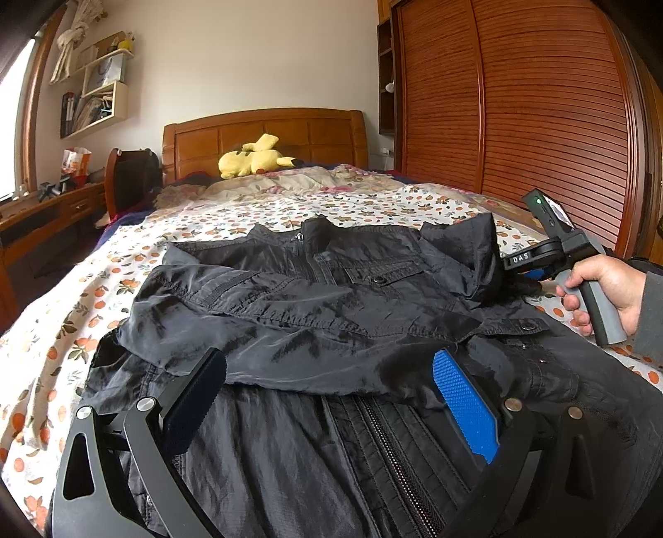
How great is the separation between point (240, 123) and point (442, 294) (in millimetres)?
1749

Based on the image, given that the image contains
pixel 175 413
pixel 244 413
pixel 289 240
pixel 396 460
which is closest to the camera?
pixel 175 413

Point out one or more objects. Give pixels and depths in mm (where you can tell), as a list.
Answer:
- slatted wardrobe (518, 108)
- bed (365, 203)
- black jacket (315, 315): 252 mm
- headboard (264, 127): 1494 mm
- yellow plush toy (253, 159): 1383 mm

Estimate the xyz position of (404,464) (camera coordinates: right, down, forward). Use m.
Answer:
(0.045, 0.111, 0.118)

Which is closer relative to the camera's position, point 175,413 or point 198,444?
point 175,413

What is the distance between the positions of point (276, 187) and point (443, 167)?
88.2cm

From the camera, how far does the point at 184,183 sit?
4.256 ft

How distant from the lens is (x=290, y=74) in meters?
1.43

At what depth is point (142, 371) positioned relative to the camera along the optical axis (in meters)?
0.18

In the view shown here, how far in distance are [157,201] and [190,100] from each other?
0.91 m

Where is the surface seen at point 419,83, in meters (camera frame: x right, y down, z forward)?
(0.535, -1.164, 1.119)

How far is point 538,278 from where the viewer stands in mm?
293

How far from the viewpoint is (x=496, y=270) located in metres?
0.25

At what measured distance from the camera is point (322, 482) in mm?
110

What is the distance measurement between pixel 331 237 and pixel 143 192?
50.41 inches

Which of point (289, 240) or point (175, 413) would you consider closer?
point (175, 413)

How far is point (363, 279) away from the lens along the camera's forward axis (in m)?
0.34

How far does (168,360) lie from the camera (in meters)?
0.19
